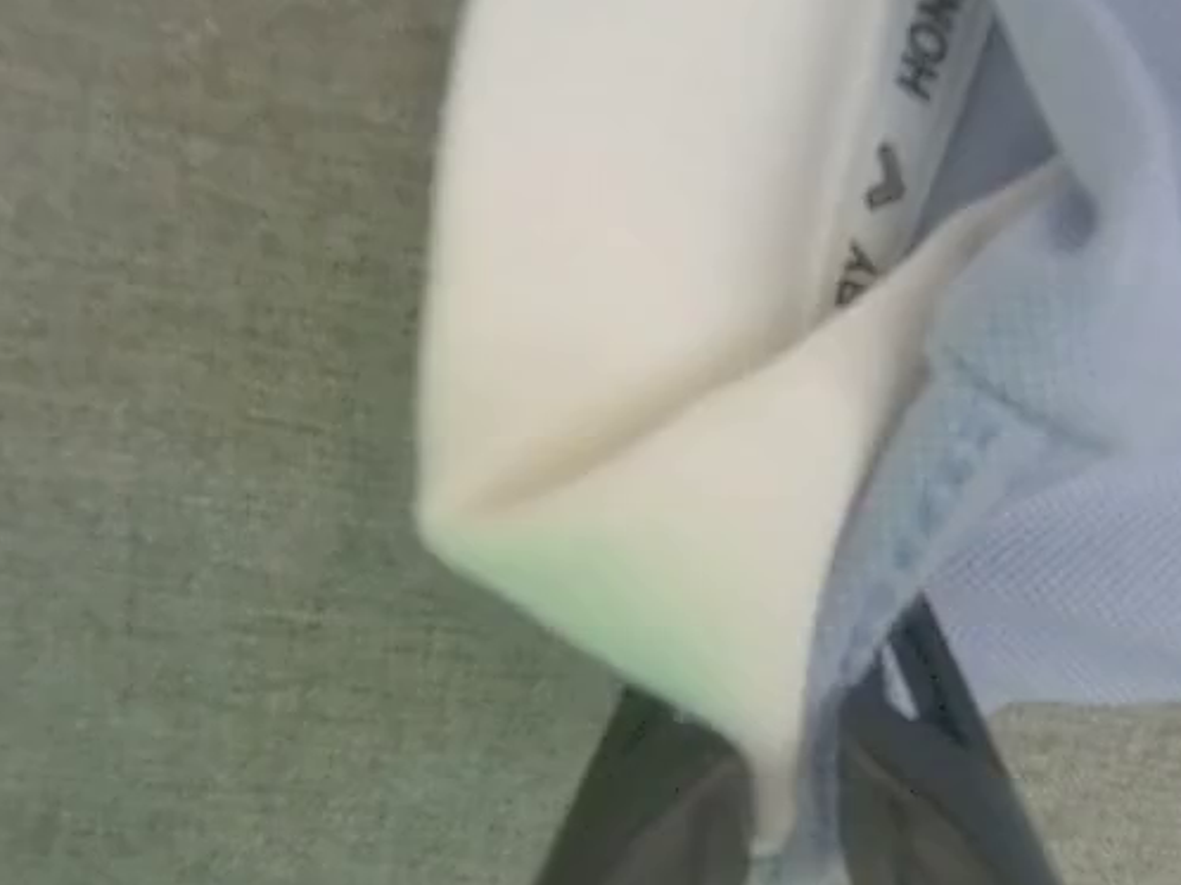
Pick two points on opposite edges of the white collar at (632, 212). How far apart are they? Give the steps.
True span ~ 4.2 cm
Edges: (436, 167), (940, 284)
Span in the image = sqrt((940 - 436)**2 + (284 - 167)**2) = 517 px
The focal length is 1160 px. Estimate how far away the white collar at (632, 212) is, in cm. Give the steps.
Distance from the camera = focal length * true span / span in the image = 1160 * 4.2 / 517 = 9.4 cm
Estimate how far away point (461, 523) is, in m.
0.09
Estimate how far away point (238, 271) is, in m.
0.10
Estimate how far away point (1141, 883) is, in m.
0.14
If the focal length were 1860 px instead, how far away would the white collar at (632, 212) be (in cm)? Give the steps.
Distance from the camera = focal length * true span / span in the image = 1860 * 4.2 / 517 = 15.1 cm
